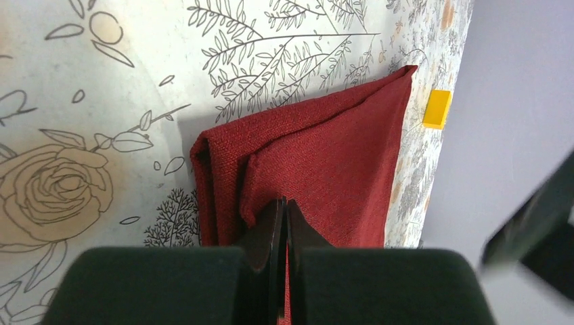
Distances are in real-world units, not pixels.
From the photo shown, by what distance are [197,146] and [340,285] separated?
8.2cm

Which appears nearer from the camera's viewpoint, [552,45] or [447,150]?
[552,45]

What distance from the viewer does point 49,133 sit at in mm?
69

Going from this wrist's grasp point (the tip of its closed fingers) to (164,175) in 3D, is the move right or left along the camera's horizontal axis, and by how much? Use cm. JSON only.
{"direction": "left", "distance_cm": 3.9}

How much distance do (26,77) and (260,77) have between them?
7.8 cm

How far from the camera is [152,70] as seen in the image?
0.281 feet

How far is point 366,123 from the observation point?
0.223m

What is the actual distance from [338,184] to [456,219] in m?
0.651

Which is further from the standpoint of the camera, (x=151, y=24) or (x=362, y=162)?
(x=362, y=162)

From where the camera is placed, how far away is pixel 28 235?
0.070 metres

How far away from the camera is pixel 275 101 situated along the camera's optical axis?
136 millimetres

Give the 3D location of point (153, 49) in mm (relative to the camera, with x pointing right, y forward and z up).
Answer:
(-39, 85, 34)

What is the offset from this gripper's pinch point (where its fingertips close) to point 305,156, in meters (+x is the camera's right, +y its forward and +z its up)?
(0.011, 0.007, 0.024)

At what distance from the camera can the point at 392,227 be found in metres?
0.416

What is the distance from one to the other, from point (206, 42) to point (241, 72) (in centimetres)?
1.9

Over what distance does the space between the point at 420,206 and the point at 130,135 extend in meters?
0.599

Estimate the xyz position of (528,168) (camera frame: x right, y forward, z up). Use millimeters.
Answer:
(510, 611, -6)

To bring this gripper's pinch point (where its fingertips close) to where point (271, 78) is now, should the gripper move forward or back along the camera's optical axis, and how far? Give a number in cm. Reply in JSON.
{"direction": "back", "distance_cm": 2.0}

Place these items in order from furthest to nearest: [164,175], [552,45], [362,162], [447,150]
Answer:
[447,150], [552,45], [362,162], [164,175]

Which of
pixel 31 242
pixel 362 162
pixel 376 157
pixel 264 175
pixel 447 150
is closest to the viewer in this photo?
pixel 31 242

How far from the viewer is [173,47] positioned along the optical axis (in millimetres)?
89

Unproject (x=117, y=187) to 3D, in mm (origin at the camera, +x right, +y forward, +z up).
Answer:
(-50, 85, -6)

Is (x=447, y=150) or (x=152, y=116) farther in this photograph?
(x=447, y=150)

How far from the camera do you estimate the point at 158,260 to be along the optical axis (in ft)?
0.110

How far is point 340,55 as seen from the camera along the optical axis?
0.578 ft

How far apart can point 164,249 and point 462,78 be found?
754 mm

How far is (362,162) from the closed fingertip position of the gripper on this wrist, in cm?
10.9
